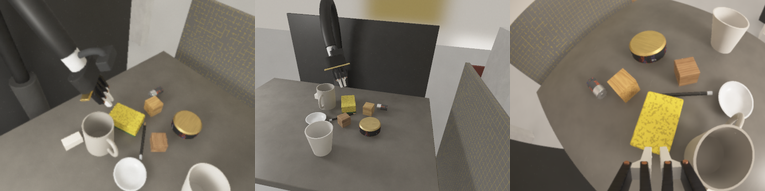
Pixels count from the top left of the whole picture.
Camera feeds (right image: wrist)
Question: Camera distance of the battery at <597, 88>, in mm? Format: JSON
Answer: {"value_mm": 268}

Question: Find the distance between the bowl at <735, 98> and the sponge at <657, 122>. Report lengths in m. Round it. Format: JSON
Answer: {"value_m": 0.17}

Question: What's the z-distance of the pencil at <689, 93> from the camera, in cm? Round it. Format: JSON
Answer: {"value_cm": 24}

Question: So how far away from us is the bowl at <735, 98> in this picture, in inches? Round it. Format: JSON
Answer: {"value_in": 8}

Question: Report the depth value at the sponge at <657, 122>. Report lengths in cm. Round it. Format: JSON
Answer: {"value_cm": 20}

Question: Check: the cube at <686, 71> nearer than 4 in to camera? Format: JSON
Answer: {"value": false}

